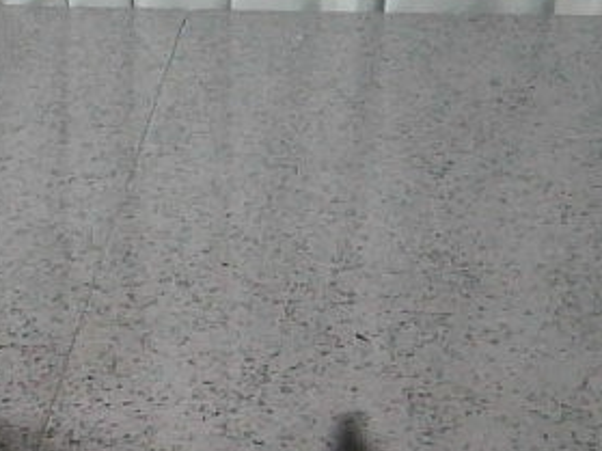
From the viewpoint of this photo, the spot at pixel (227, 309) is 478 mm away.
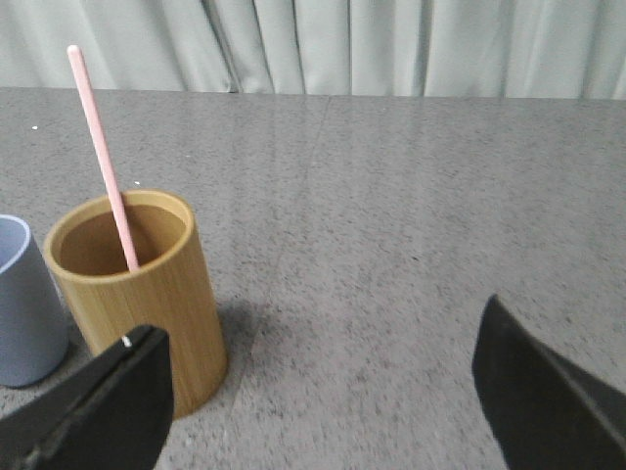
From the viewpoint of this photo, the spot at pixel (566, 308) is 382 mm away.
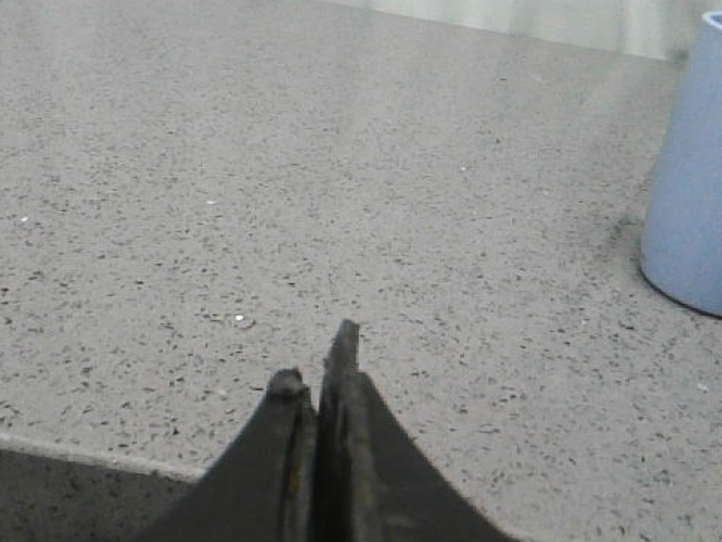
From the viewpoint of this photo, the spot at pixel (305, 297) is 264 mm away.
